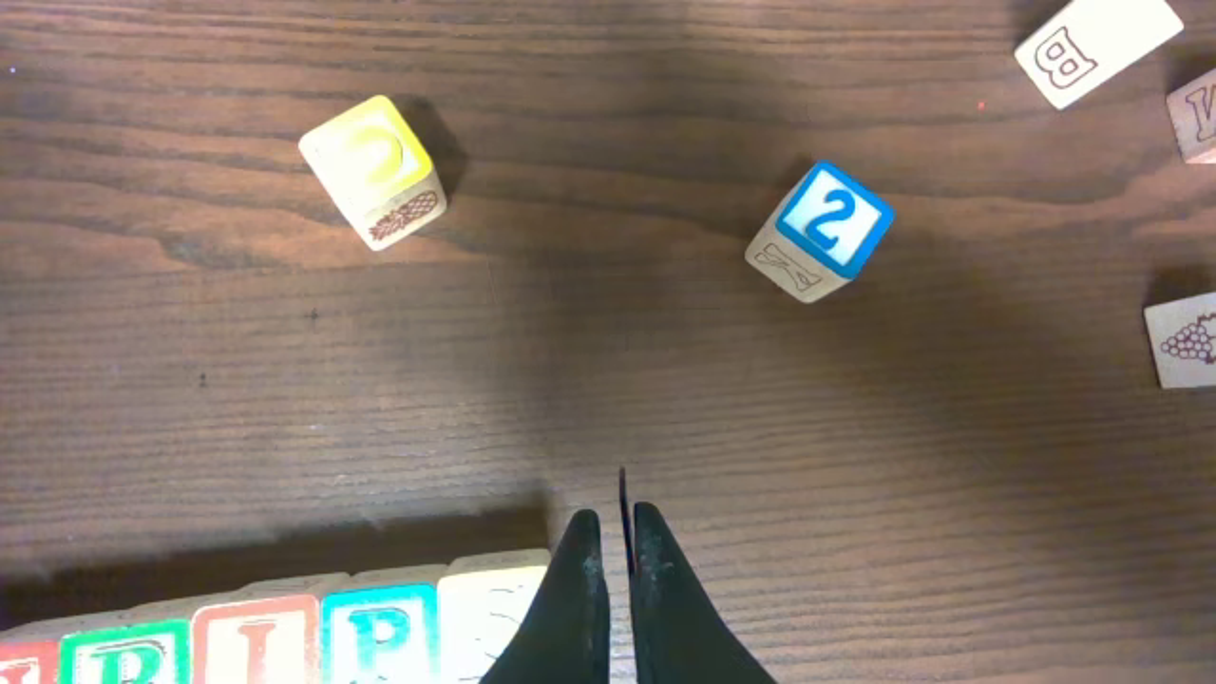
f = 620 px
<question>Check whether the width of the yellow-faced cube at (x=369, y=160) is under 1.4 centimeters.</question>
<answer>no</answer>
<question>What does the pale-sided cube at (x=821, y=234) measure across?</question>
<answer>3.1 centimeters</answer>
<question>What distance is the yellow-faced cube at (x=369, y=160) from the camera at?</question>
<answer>17.9 centimeters</answer>
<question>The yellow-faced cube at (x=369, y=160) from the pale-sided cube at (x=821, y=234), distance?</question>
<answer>13.6 centimeters</answer>
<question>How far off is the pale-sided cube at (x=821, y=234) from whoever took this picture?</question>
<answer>18.8 centimeters</answer>
